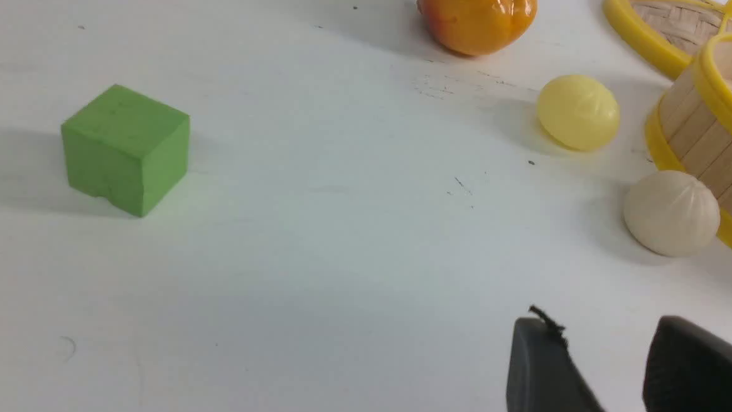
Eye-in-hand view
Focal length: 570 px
whats closer to the camera the spot at (229, 353) or the spot at (649, 311)
Answer:
The nearer one is the spot at (229, 353).
Find the difference in distance from the camera, the spot at (199, 95) versus the spot at (29, 181).
Answer:
It's 7 cm deeper.
What's the extra depth of the spot at (532, 300) beyond the spot at (481, 411)?
Answer:
Just about 5 cm.
Tell me how far into the scene the beige bun located at (671, 213) sits, measured from the camera.
Answer:
Roughly 31 cm.
Estimate how far from the lens the spot at (314, 124) is.
Answer:
Approximately 32 cm.
